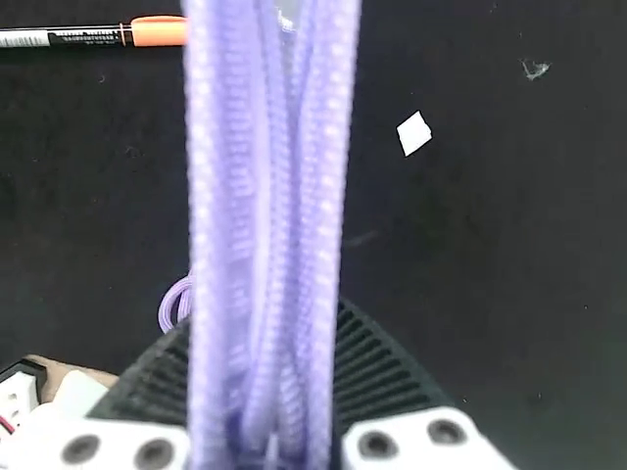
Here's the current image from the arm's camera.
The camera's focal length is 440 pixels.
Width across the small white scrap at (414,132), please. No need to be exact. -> 22 millimeters.
